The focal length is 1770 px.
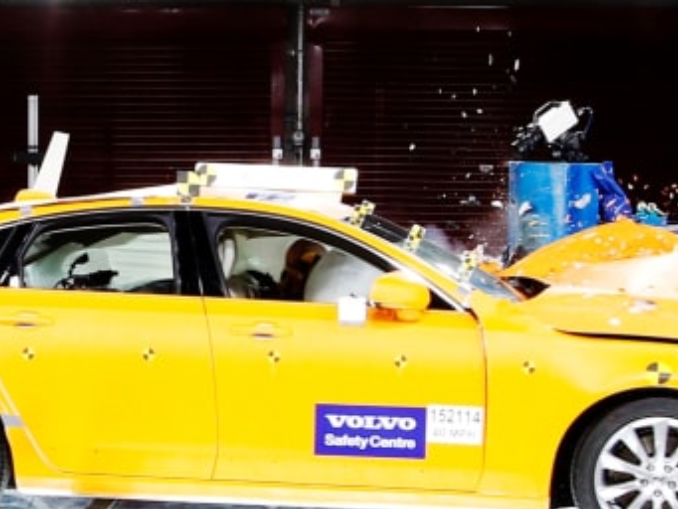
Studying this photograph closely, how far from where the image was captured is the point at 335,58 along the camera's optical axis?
15.8 metres

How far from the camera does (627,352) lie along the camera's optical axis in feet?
22.5

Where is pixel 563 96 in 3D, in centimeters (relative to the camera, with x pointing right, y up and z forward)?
(197, 139, 1550)

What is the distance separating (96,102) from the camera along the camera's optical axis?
1630cm

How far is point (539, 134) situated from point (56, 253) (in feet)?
10.7

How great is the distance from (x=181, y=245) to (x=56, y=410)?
82cm

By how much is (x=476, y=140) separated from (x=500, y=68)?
0.67m

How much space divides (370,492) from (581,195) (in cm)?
289

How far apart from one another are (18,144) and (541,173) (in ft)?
26.7

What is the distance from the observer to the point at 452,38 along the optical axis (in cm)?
1562

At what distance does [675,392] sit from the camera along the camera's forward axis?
22.6 feet

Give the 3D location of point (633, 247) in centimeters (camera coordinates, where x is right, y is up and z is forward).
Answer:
(133, 3, 795)

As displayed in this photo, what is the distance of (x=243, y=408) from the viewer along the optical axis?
6.97 m

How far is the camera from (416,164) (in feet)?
51.9

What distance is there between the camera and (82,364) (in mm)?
7074

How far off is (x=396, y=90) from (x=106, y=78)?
8.74 ft

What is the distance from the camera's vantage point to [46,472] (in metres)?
7.15

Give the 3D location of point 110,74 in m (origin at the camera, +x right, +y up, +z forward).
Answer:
(-2.06, 1.62, 16.25)
